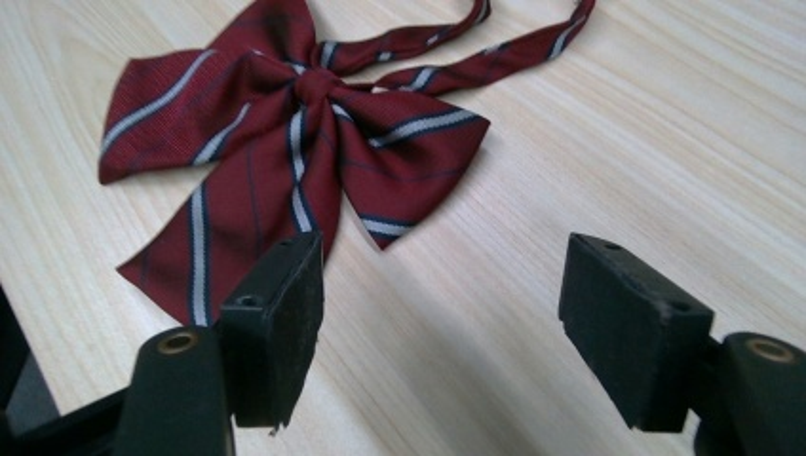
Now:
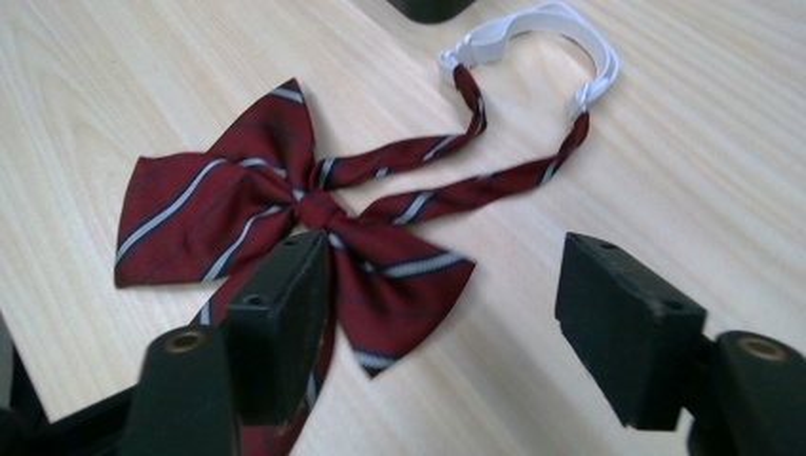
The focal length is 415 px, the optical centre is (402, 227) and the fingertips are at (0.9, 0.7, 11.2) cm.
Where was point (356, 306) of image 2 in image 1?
[362, 170]
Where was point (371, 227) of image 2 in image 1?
[376, 92]
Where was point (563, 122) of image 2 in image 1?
[568, 3]
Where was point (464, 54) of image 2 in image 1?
out of view
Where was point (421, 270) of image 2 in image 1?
[433, 125]
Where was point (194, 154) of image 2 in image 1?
[188, 51]
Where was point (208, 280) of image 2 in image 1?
[199, 163]
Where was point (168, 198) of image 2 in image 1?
[158, 90]
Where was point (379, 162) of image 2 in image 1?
[381, 46]
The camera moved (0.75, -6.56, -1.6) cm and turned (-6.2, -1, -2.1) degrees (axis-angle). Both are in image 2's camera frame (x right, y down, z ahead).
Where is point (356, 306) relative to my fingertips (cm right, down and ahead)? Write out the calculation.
In image 1: (362, 170)
Lens distortion: small
Corrected for the turn = (362, 170) rotated by (6.2, 1, 2.1) degrees = (372, 122)
Shift in y = 122 - 306 = -184 px
Pixels from centre = 122 - 227 = -105 px
Depth = (focal length · move down - pixels from centre · move ahead) / shift = (415 · (-6.56) - (-105) · (-1.6)) / (-184) = (-2722.4 - 168) / (-184) = -2890.4 / (-184) = 15.7 cm
Right of the camera = (x - centre x) · depth / focal length = (356 - 402) · 15.7 / 415 = -1.7 cm
Down from the camera = (y - centre y) · depth / focal length = (306 - 227) · 15.7 / 415 = 3.0 cm
Offset = (right, down, depth) - fingertips = (-1.7, 3.0, 15.7) - (0.9, 0.7, 11.2) = (-2.6, 2.3, 4.5) cm
Between the fingers? no
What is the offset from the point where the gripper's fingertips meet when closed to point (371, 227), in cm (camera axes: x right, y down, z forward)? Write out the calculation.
In image 1: (376, 92)
Lens distortion: small
Corrected for the turn = (376, 92) rotated by (6.2, 1, 2.1) degrees = (388, 40)
Shift in y = 40 - 227 = -187 px
Pixels from centre = 40 - 227 = -187 px
Depth = (focal length · move down - pixels from centre · move ahead) / shift = (415 · (-6.56) - (-187) · (-1.6)) / (-187) = (-2722.4 - 299.2) / (-187) = -3021.6 / (-187) = 16.2 cm
Right of the camera = (x - centre x) · depth / focal length = (371 - 402) · 16.2 / 415 = -1.2 cm
Down from the camera = (y - centre y) · depth / focal length = (227 - 227) · 16.2 / 415 = 0.0 cm
Offset = (right, down, depth) - fingertips = (-1.2, 0.0, 16.2) - (0.9, 0.7, 11.2) = (-2.1, -0.7, 5.0) cm
Between the fingers? no
